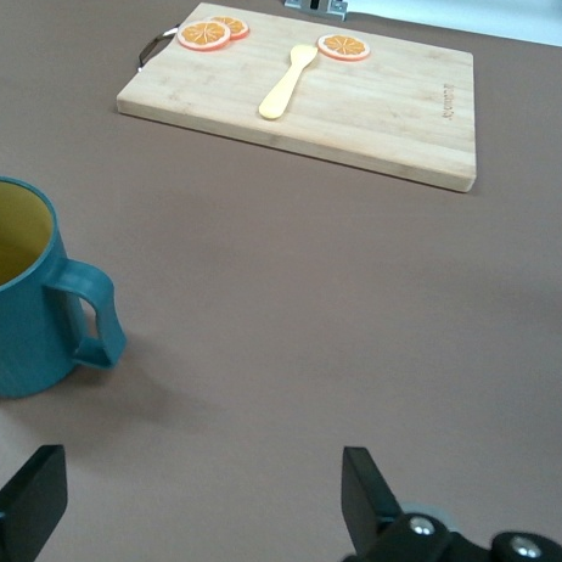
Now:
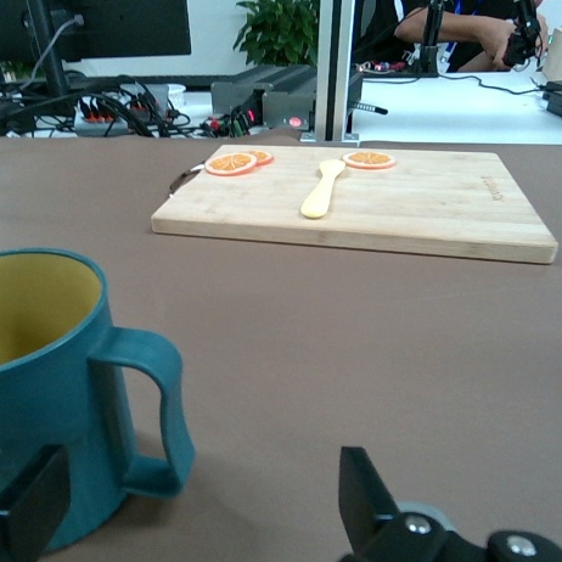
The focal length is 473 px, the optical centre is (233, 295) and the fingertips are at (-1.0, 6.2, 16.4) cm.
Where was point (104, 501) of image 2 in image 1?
[59, 367]
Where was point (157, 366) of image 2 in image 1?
[92, 294]
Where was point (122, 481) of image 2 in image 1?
[73, 355]
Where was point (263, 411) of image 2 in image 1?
[187, 307]
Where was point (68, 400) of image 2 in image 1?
[29, 312]
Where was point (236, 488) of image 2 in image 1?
[157, 364]
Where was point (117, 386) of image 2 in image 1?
[67, 296]
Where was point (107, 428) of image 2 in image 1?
[59, 324]
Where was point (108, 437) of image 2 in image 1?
[61, 329]
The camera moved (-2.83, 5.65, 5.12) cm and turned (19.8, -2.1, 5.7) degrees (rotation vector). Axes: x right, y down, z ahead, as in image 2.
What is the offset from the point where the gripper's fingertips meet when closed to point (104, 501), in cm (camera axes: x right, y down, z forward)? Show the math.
Same point in image 1: (59, 367)
Lens distortion: small
With the camera's turn undone = (59, 367) rotated by (-19.8, 2.1, -5.7) degrees = (75, 568)
Shift in y = 568 - 501 = 67 px
Pixels from centre = 568 - 295 = 273 px
Depth = (focal length * move down - pixels from centre * move ahead) / shift = (473 * 5.65 - 273 * 5.12) / 67 = (2672.45 - 1397.76) / 67 = 1274.69 / 67 = 19.0 cm
Right of the camera = (x - centre x) * depth / focal length = (104 - 233) * 19.0 / 473 = -5.2 cm
Down from the camera = (y - centre y) * depth / focal length = (501 - 295) * 19.0 / 473 = 8.3 cm
From the fingertips = (right, down, depth) - fingertips = (-5.2, 8.3, 19.0) - (-1.0, 6.2, 16.4) = (-4.2, 2.1, 2.6) cm
Between the fingers? no
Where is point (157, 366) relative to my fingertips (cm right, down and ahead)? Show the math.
Same point in image 1: (92, 294)
Lens distortion: small
With the camera's turn undone = (92, 294) rotated by (-19.8, 2.1, -5.7) degrees = (111, 477)
Shift in y = 477 - 366 = 111 px
Pixels from centre = 477 - 295 = 182 px
Depth = (focal length * move down - pixels from centre * move ahead) / shift = (473 * 5.65 - 182 * 5.12) / 111 = (2672.45 - 931.84) / 111 = 1740.61 / 111 = 15.7 cm
Right of the camera = (x - centre x) * depth / focal length = (157 - 233) * 15.7 / 473 = -2.5 cm
Down from the camera = (y - centre y) * depth / focal length = (366 - 295) * 15.7 / 473 = 2.4 cm
From the fingertips = (right, down, depth) - fingertips = (-2.5, 2.4, 15.7) - (-1.0, 6.2, 16.4) = (-1.5, -3.8, -0.7) cm
Between the fingers? no
